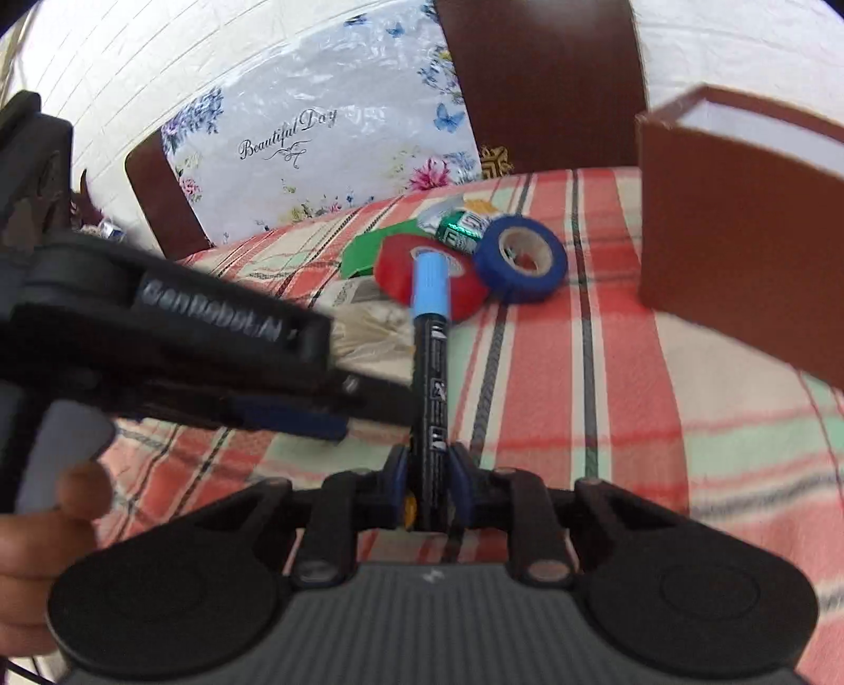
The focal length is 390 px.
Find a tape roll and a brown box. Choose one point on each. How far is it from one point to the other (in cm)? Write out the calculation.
Tape roll: at (520, 260), depth ≈ 21.3 cm
Brown box: at (742, 177), depth ≈ 10.0 cm
Offset in the image plane ≈ 6.9 cm
Depth offset = 21.3 − 10.0 = 11.3 cm
Total distance = √(offset in the image plane² + depth offset²) = √(6.9² + 11.3²) = 13.2 cm
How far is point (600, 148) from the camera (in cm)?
34.0
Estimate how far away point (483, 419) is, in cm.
16.6
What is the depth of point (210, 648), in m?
0.04
